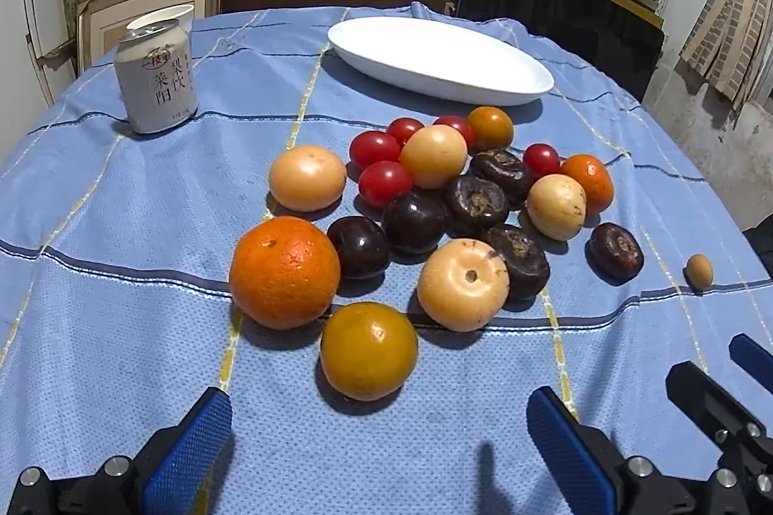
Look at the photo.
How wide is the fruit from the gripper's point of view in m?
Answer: Around 0.033 m.
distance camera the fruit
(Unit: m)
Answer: Around 0.176 m.
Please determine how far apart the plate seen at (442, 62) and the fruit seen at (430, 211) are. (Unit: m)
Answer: Around 0.304 m.
